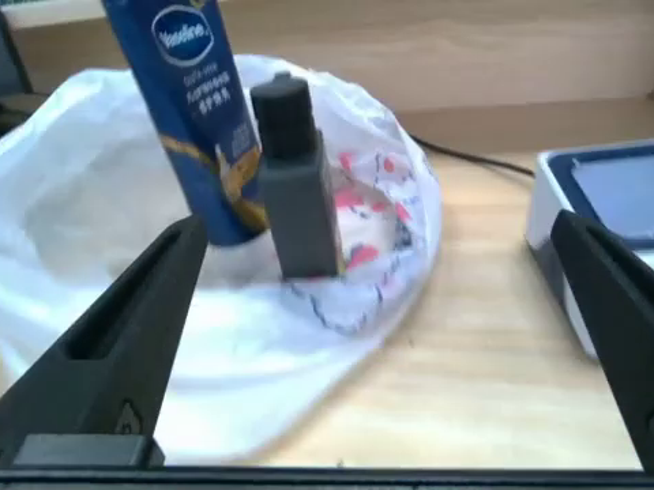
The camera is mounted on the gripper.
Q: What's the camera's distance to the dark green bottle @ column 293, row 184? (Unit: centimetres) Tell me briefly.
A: Roughly 24.3 cm.
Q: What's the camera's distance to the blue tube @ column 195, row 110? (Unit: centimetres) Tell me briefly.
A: Roughly 27.1 cm.
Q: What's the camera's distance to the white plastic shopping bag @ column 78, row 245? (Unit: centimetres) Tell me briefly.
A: Roughly 32.2 cm.
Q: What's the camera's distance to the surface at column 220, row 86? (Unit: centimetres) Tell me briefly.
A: Roughly 28.7 cm.
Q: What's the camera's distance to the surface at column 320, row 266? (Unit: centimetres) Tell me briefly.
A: Roughly 27.5 cm.
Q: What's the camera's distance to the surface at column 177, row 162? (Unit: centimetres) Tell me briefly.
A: Roughly 28.3 cm.
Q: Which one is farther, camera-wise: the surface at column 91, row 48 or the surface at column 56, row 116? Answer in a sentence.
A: That's the surface at column 91, row 48.
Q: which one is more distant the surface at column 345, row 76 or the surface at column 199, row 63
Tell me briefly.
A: Probably the surface at column 345, row 76.
